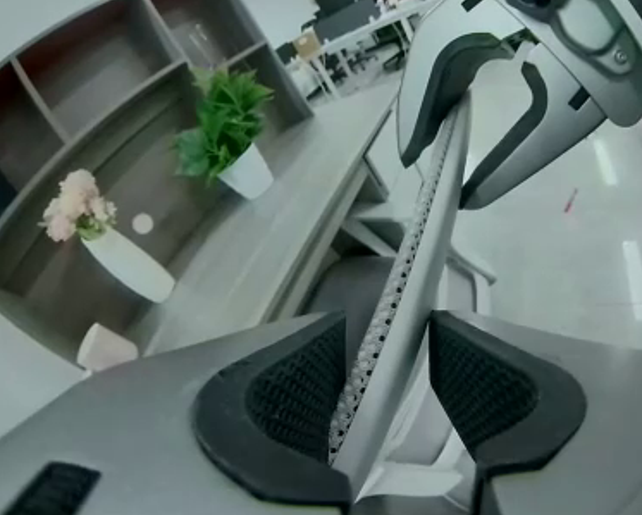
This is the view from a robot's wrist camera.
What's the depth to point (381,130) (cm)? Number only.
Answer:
54.9
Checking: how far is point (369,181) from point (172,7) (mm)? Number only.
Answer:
741
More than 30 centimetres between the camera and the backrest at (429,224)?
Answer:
no
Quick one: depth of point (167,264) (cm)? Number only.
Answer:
66.1
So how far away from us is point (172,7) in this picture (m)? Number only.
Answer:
0.487
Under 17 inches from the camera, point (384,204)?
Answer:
no
